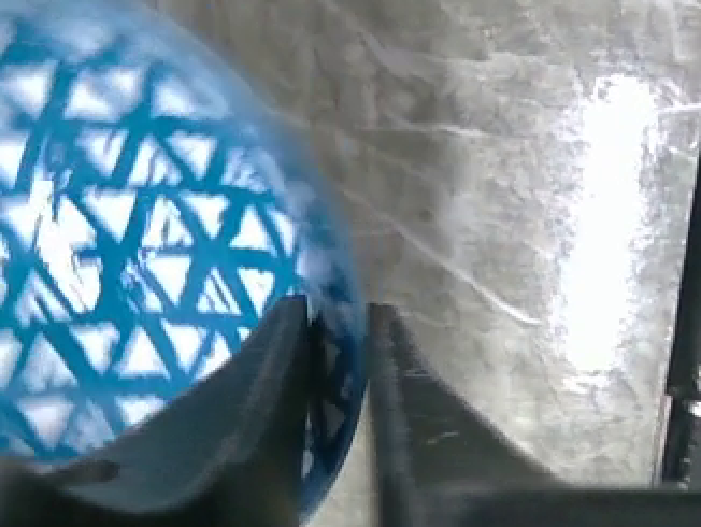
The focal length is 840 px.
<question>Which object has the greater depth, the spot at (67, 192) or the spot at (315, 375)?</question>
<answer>spot at (67, 192)</answer>
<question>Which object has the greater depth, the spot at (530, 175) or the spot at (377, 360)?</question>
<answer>spot at (530, 175)</answer>
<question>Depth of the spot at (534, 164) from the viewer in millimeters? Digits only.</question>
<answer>173</answer>
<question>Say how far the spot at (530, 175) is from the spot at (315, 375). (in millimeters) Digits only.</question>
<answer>66</answer>
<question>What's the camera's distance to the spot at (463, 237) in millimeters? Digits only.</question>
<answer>180</answer>
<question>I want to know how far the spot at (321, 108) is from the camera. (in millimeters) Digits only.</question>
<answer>175</answer>
